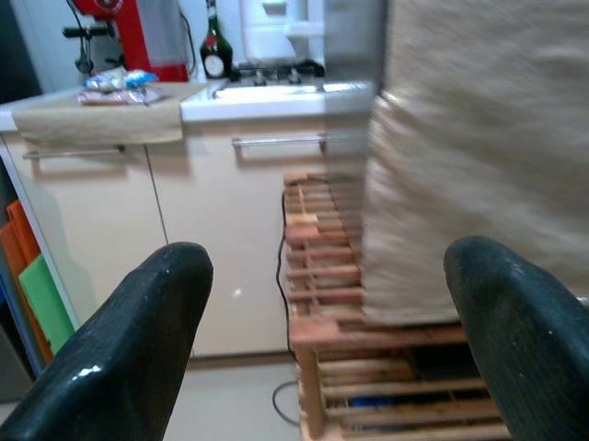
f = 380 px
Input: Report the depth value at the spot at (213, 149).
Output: Roughly 79.0 cm.
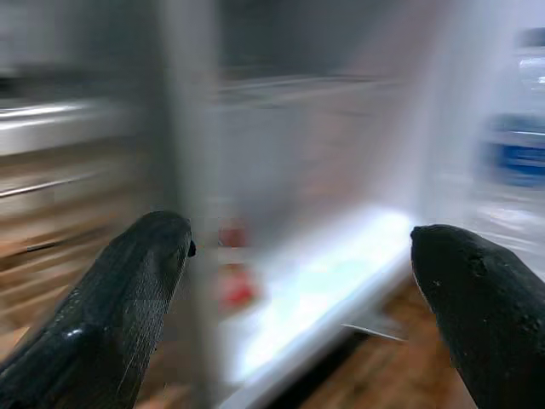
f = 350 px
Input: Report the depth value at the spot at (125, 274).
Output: Roughly 6.5 cm.
